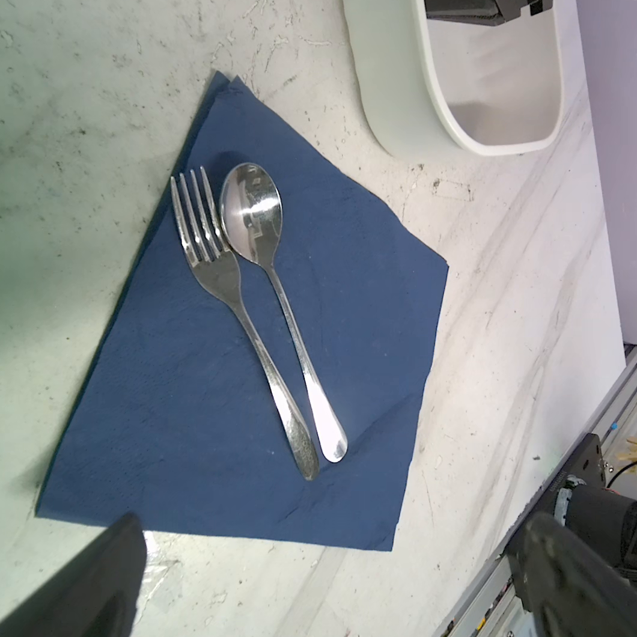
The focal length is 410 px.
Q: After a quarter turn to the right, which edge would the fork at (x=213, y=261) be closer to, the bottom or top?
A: Top.
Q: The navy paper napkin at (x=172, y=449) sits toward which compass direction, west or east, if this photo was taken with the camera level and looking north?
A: West.
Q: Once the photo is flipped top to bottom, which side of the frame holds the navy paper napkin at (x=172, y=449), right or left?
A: Left.
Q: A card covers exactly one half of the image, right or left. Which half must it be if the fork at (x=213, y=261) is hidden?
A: Left.
